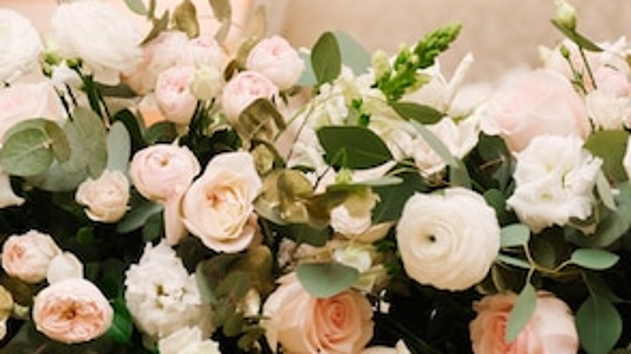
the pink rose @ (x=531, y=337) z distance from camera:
1.55 metres
